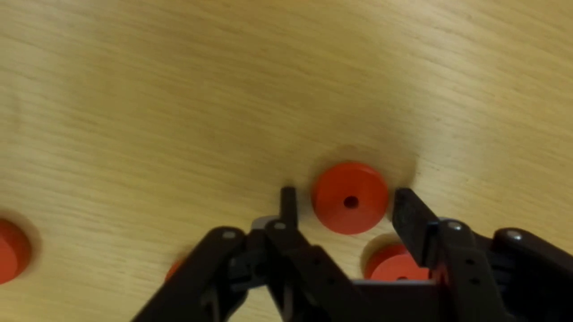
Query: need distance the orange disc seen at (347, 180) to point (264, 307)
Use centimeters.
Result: approx. 9.3 centimeters
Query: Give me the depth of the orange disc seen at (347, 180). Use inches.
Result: approx. 6.1 inches
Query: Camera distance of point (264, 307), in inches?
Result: approx. 7.5 inches
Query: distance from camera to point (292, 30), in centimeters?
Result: approx. 14.0 centimeters
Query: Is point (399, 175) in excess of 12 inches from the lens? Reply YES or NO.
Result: NO
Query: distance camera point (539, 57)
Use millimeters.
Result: approx. 144 millimeters
